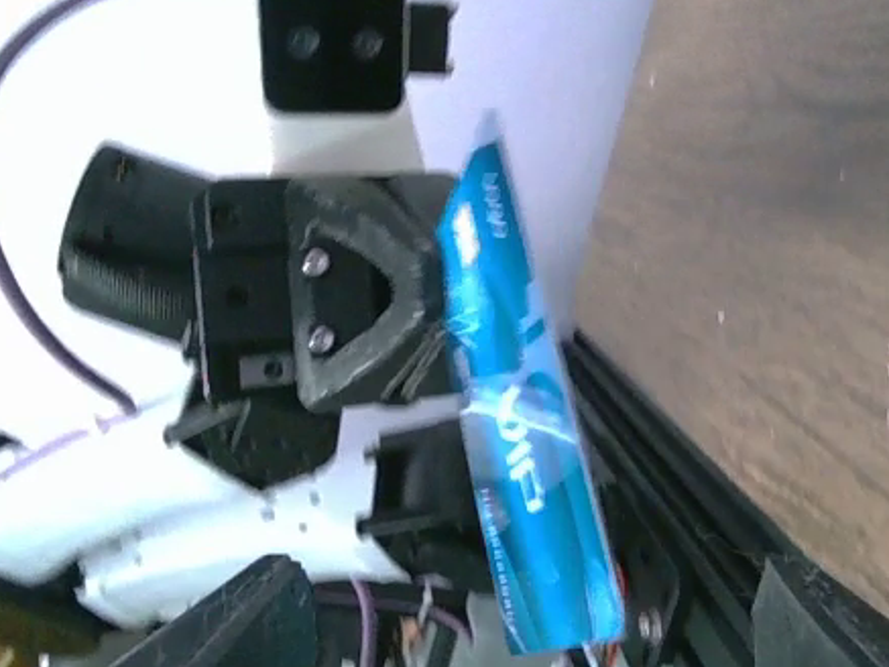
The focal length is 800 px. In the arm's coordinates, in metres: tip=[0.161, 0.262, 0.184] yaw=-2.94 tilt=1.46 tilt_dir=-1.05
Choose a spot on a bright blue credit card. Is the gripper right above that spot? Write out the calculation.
Bright blue credit card: pixel (538, 503)
Where the gripper would land: right of the picture
Offset right in the picture ≈ -0.018 m
Offset up in the picture ≈ 0.027 m
Picture right, in the arm's axes = (cos(yaw), sin(yaw)) = (cos(-2.94), sin(-2.94)) = (-0.980, -0.200)
Picture up, in the arm's axes = (-sin(yaw), cos(yaw)) = (0.200, -0.980)
Move = offset right × picture right + offset up × picture up = -0.018 × (-0.980, -0.200) + 0.027 × (0.200, -0.980) = (0.023, -0.023) m
Goal = tip + move = (0.161, 0.262) + (0.023, -0.023) = (0.184, 0.239) m
Distance to move = √(0.023² + (-0.023)²) = 0.033 m
Lined up (within 0.02 m)? 0.033 ≥ 0.02, so no
